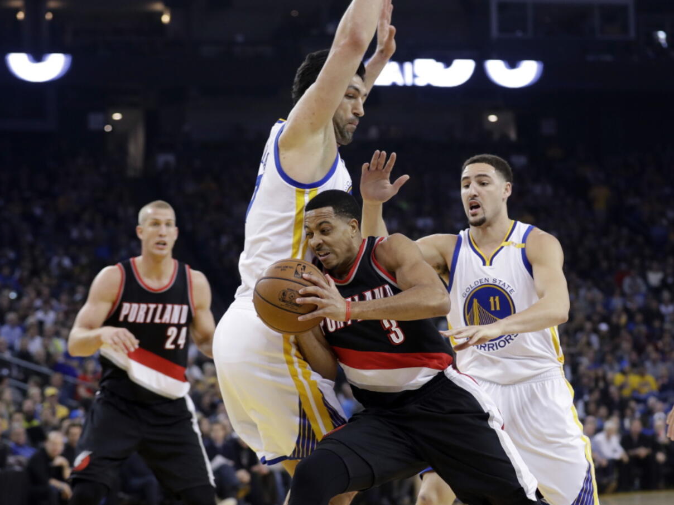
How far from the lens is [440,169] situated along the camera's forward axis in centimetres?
2492

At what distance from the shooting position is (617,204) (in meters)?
24.1

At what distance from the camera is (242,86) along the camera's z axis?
21.7m

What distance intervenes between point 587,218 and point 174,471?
19394mm

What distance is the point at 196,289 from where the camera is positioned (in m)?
6.19

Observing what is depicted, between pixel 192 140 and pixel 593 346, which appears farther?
pixel 192 140

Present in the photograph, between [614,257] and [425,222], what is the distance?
15.1 feet

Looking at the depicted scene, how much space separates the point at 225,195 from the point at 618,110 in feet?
40.5

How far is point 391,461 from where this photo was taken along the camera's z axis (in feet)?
12.4

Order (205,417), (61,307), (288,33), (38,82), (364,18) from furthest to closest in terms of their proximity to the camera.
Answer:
1. (288,33)
2. (38,82)
3. (61,307)
4. (205,417)
5. (364,18)

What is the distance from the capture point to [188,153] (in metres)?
24.6

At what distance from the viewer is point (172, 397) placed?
594cm

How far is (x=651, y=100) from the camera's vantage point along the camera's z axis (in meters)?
26.7

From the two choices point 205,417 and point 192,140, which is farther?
point 192,140

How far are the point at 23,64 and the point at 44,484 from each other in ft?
38.8

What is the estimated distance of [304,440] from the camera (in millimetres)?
3891

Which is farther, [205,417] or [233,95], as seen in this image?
[233,95]

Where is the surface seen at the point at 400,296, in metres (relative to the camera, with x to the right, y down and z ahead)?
(0.26, 0.18, 3.63)

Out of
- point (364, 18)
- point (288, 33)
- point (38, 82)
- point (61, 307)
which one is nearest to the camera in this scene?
point (364, 18)

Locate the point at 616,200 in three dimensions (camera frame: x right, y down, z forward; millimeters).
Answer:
(7546, -1395, 24198)

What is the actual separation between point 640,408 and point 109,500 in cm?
1060

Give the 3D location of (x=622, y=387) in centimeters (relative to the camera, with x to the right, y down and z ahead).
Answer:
(507, 239, 1591)

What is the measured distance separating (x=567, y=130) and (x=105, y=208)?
14.1m
